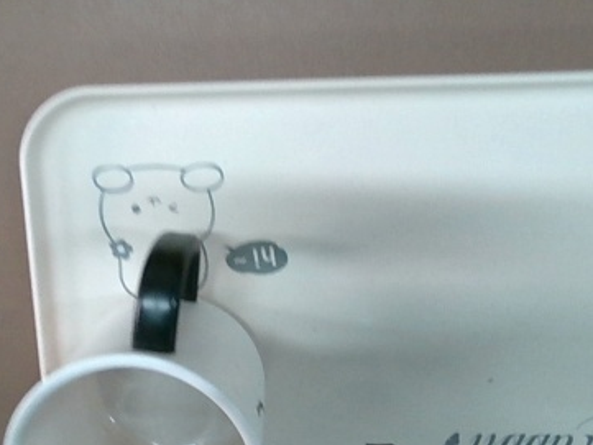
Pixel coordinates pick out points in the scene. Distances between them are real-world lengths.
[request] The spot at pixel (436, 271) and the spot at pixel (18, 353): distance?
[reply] 20.5 cm
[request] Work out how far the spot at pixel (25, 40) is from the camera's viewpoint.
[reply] 27.4 cm
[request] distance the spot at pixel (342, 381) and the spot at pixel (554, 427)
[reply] 10.2 cm
